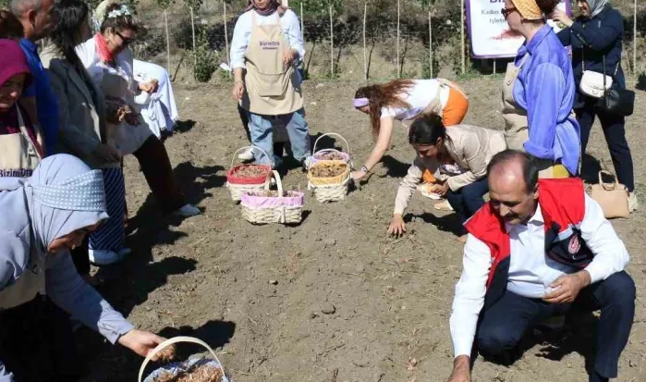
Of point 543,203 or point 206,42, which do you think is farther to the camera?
point 206,42

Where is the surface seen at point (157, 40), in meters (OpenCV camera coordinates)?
(-3.83, -3.48, 17.80)

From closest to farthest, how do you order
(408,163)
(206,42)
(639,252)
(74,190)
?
(74,190)
(639,252)
(408,163)
(206,42)

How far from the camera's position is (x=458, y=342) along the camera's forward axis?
3564 millimetres

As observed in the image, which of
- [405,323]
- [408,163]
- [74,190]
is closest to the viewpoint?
[74,190]

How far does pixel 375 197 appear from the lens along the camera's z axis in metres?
6.82

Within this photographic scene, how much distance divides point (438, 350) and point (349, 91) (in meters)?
7.41

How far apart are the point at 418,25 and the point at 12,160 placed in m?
13.9

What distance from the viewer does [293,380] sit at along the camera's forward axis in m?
4.08

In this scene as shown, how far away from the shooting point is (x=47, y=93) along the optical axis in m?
4.06

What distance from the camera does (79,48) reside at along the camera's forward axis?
5516 millimetres

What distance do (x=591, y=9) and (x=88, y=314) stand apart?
4.45 metres

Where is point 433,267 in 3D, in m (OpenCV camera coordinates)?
(0.77, 0.53, 5.28)

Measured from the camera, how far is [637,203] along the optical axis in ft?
20.9

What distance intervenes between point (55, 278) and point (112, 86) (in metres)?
2.64

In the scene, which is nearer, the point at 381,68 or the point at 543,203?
the point at 543,203

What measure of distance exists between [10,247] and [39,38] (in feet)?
7.11

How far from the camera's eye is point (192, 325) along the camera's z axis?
4.79 meters

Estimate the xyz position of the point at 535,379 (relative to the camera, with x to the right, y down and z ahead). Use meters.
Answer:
(1.07, 0.95, 3.84)

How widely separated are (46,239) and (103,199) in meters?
0.24

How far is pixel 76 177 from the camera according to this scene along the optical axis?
2514 millimetres

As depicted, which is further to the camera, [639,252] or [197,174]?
[197,174]

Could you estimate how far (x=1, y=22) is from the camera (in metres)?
3.80
